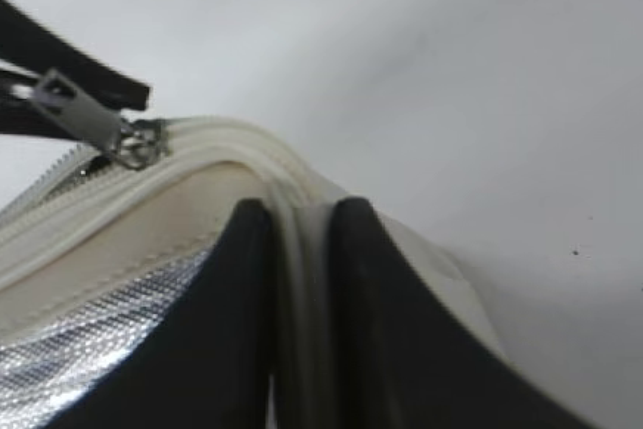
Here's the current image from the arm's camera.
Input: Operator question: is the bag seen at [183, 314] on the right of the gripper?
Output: No.
